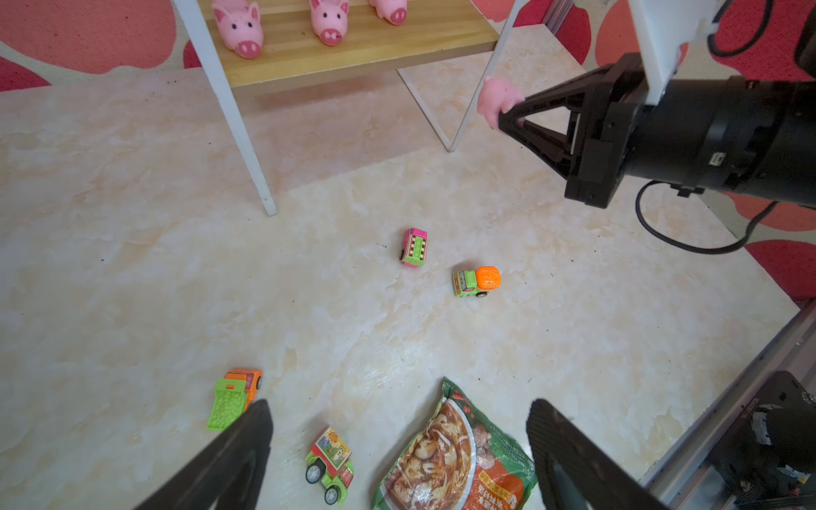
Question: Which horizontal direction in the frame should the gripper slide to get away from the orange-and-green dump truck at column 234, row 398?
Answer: right

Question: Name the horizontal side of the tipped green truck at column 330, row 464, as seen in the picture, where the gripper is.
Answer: right

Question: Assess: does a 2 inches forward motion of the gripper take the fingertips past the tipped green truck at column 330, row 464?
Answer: no

